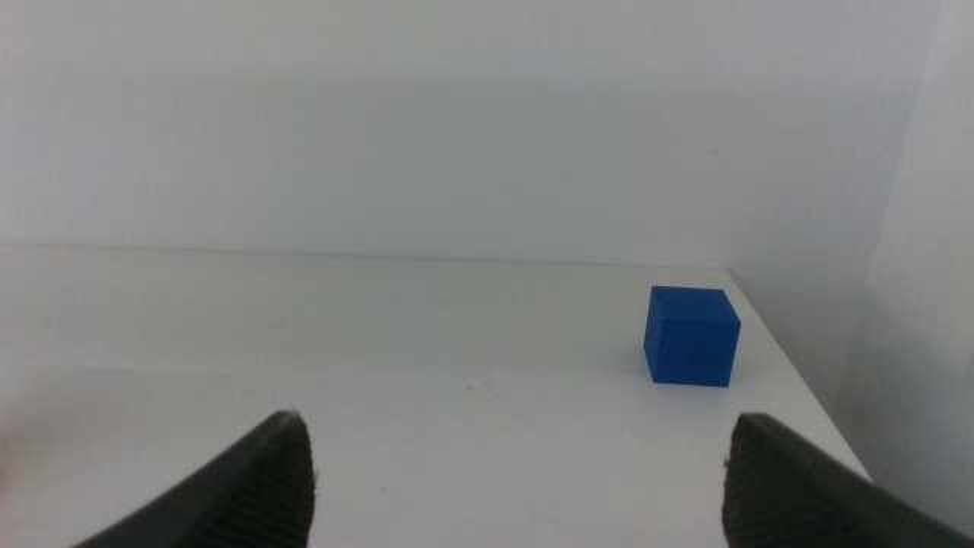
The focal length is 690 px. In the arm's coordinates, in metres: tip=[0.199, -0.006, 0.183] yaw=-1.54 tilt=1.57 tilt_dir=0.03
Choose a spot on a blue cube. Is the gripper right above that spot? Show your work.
Blue cube: pixel (693, 335)
Where the gripper would land: below the picture
Gap right in the picture ≈ 0.135 m
Gap up in the picture ≈ 0.326 m
Picture right, in the arm's axes = (cos(yaw), sin(yaw)) = (cos(-1.54), sin(-1.54)) = (0.031, -1.000)
Picture up, in the arm's axes = (-sin(yaw), cos(yaw)) = (1.000, 0.031)
Move = gap right × picture right + gap up × picture up = 0.135 × (0.031, -1.000) + 0.326 × (1.000, 0.031) = (0.330, -0.125) m
Goal = tip + move = (0.199, -0.006) + (0.330, -0.125) = (0.529, -0.131) m
Distance to move = √(0.330² + (-0.125)²) = 0.353 m
Lined up (within 0.02 m)? 0.353 ≥ 0.02, so no
